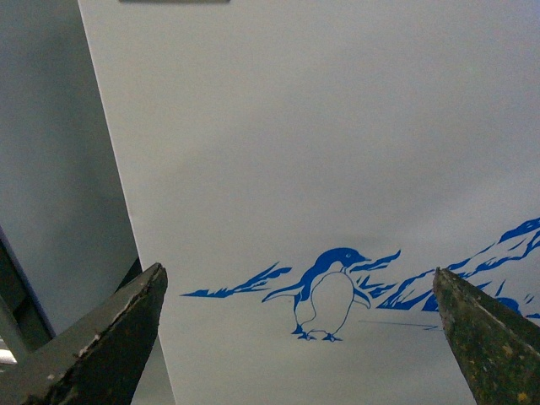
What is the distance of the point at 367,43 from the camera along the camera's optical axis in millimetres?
211

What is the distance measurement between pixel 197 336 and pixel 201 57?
0.277 metres

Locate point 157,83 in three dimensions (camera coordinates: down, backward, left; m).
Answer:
(-0.085, -0.229, 0.077)

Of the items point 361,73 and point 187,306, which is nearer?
point 361,73

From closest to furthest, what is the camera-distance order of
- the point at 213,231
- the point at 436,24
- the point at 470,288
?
the point at 470,288, the point at 436,24, the point at 213,231

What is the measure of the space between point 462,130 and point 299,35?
13.1cm

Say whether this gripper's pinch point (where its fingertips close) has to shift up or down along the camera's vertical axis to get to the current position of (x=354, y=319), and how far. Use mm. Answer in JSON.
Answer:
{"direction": "down", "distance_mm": 88}

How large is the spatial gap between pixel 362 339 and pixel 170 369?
22.7 cm

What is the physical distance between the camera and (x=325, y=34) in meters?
0.210

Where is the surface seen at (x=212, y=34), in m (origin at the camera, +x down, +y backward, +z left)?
(-0.110, -0.213, 0.037)

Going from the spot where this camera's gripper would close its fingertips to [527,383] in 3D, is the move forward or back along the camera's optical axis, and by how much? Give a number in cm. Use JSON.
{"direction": "back", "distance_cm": 3.3}

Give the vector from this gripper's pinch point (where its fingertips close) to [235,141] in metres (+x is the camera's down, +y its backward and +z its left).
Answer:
(-0.069, -0.144, 0.034)

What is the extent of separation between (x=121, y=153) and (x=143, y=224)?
0.212ft

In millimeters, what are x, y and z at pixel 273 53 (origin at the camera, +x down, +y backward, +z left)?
(-99, -216, -3)

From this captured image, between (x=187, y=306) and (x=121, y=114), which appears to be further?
(x=187, y=306)

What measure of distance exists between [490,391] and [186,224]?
0.794ft

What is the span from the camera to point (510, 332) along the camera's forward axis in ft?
0.237

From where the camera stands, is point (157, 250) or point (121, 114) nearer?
point (121, 114)

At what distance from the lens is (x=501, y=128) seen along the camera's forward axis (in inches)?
9.14

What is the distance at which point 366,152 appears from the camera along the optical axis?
0.803ft

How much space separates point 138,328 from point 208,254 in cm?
21.9

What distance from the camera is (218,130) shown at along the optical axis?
242 millimetres

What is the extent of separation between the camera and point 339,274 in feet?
0.992

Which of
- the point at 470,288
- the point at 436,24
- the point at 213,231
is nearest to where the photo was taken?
the point at 470,288

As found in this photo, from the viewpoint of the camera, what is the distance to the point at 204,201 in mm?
272

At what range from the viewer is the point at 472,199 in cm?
26.0

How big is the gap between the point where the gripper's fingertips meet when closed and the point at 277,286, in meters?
0.218
